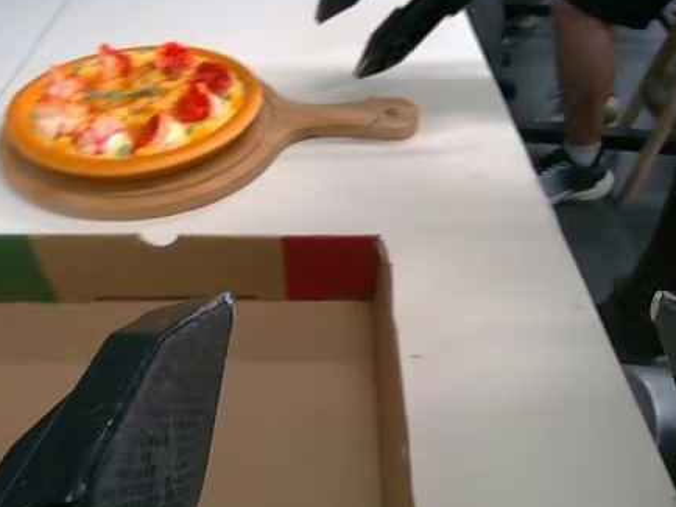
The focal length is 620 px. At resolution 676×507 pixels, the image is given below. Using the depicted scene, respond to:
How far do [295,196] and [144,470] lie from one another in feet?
1.096

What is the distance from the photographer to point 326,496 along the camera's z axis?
0.255 meters

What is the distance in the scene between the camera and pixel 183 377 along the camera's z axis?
7.9 cm

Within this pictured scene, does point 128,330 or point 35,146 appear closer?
point 128,330

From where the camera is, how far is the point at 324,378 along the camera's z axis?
0.296 metres

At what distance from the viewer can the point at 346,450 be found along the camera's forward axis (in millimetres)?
270

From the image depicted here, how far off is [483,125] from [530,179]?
0.069 meters

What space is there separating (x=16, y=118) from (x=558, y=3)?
873mm

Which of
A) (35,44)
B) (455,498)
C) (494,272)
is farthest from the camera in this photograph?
(35,44)

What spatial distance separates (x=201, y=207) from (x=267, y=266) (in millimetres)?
96

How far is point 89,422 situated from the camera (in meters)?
0.064

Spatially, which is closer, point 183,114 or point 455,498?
point 455,498

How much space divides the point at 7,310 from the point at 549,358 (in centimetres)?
27.7

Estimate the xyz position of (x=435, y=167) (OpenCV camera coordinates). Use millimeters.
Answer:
(67, -59, 419)

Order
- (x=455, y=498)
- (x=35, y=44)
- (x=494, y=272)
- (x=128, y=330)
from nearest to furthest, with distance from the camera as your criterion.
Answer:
(x=128, y=330), (x=455, y=498), (x=494, y=272), (x=35, y=44)

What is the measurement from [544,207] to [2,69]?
0.436 metres

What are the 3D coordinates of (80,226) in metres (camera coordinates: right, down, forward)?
(-0.151, -0.016, 0.374)

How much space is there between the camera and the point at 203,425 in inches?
3.42

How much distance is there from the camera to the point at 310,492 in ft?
0.844

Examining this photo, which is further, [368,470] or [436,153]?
[436,153]

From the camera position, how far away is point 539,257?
358 mm

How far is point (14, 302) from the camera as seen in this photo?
1.075ft

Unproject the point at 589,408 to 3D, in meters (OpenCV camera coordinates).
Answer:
(0.120, 0.074, 0.282)
